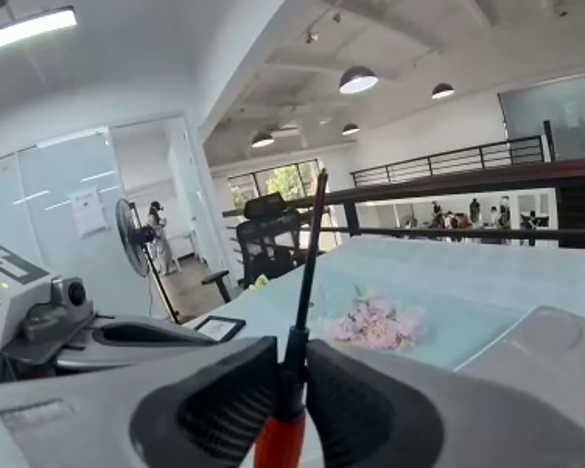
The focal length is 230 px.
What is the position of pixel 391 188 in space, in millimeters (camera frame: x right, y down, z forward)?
(448, -201, 1003)

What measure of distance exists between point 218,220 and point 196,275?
172.8 centimetres

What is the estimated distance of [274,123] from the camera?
5455mm

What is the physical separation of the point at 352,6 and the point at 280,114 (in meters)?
3.075

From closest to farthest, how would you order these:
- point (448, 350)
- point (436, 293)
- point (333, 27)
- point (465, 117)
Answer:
point (448, 350) → point (436, 293) → point (333, 27) → point (465, 117)

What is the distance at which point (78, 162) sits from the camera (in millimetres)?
1981

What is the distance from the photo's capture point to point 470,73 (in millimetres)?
3741

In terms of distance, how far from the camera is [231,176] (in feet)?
17.246

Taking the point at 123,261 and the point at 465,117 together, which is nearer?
the point at 123,261

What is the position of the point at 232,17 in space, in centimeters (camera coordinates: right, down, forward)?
(-48.8, -176.6, 144.9)

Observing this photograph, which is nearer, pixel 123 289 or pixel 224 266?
pixel 123 289

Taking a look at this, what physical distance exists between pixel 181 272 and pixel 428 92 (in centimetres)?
694.2

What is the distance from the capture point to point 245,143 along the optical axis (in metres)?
5.240

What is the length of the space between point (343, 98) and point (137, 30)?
16.210ft

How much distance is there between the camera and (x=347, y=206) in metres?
1.310

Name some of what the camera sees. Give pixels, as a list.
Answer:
- screwdriver (277,448)

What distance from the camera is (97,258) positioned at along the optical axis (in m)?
2.158

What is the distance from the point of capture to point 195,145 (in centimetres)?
266.7
